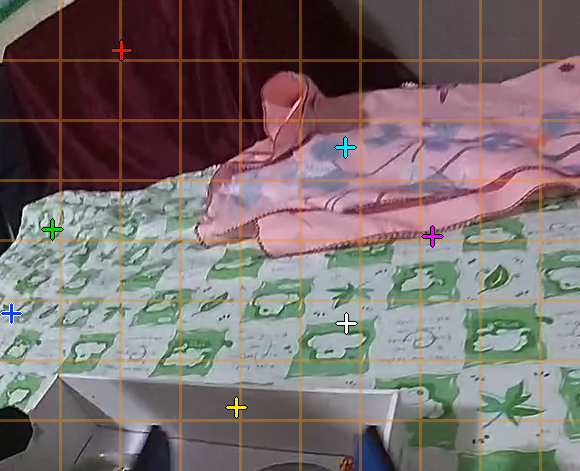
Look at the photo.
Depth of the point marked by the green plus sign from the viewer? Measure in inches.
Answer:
25 in
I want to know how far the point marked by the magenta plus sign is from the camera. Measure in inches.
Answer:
13 in
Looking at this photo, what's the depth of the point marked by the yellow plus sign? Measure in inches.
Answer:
8 in
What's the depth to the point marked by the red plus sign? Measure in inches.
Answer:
22 in
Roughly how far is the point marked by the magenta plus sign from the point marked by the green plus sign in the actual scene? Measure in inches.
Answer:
22 in
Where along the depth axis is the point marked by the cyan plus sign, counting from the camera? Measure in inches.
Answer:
18 in
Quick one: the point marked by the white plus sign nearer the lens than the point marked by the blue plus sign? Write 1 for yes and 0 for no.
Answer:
1
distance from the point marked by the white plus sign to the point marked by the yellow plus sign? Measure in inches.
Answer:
4 in
